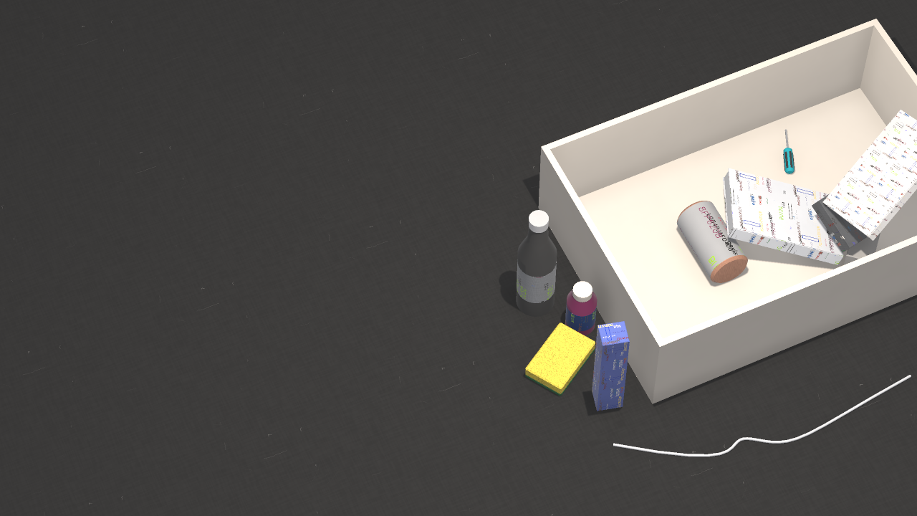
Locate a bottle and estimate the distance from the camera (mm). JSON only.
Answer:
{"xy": [581, 308], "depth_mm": 3757}

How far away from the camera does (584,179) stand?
392.3 cm

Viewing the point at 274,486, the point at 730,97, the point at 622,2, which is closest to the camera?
the point at 274,486

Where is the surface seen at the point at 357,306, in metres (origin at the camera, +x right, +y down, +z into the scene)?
(-0.158, 0.076, 3.850)

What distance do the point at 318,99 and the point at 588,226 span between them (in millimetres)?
591

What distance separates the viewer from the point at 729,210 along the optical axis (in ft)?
12.606

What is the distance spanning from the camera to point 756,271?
12.729 feet

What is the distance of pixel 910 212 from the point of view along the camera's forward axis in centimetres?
394.0

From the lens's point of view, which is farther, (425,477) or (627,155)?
(627,155)

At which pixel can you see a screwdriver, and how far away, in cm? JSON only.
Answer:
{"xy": [788, 158], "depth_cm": 398.1}

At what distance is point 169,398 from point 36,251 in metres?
0.353

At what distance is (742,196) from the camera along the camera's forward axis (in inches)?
151.79

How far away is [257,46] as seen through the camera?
413.2 centimetres

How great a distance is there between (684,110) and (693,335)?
1.429 feet

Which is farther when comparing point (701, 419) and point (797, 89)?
point (797, 89)

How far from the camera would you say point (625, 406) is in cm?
375.0

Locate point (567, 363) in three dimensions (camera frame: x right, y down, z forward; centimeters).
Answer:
(16.8, 16.2, 376.3)

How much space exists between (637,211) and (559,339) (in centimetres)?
28.7

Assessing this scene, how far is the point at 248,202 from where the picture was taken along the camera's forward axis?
395.8cm
